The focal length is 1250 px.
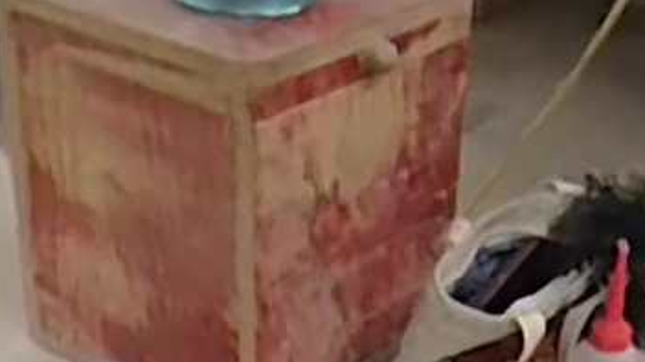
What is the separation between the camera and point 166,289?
0.913m

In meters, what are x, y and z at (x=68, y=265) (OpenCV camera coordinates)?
(-0.194, 0.065, 0.979)

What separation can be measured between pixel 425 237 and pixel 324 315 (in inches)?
5.08

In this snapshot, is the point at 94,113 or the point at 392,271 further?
the point at 392,271

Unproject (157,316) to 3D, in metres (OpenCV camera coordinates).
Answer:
(-0.122, 0.101, 0.938)

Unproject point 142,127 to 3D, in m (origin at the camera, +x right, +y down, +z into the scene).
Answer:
(-0.123, -0.036, 0.876)

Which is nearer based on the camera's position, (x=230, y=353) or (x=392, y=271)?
(x=230, y=353)

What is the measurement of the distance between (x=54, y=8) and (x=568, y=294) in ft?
1.363

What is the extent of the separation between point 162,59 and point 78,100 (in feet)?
0.291

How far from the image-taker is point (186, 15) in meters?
0.862

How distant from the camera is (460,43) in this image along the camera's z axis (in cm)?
94.7

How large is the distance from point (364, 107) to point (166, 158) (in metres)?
0.144

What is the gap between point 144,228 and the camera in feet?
2.964

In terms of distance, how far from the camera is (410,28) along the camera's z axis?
2.944ft

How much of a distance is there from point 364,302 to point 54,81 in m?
0.290

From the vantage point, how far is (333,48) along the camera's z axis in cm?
81.7

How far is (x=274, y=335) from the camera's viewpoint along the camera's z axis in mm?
894

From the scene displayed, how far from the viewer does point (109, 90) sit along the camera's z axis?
888mm

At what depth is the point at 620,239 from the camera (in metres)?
0.855

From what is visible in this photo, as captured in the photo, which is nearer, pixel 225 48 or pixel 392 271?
pixel 225 48

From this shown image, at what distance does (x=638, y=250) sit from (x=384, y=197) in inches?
7.65
